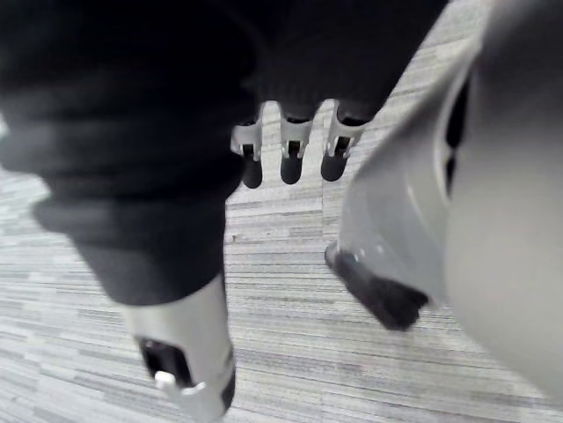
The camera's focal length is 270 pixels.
In this photo, of the spot at (273,315) and the spot at (410,293), the more distant one is the spot at (273,315).
Between the spot at (174,156) and the spot at (273,315), the distance is 51 cm.
In the comparison between the spot at (264,263) and the spot at (545,337), the closer to the camera is the spot at (545,337).
The spot at (343,409) and the spot at (278,212) sit about 37 cm from each other.
Depth comparison of the spot at (278,212) and the spot at (343,409): the farther is the spot at (278,212).
The spot at (174,156) is at a depth of 6 cm.
The distance of the spot at (545,337) from the spot at (264,263) is about 50 cm.
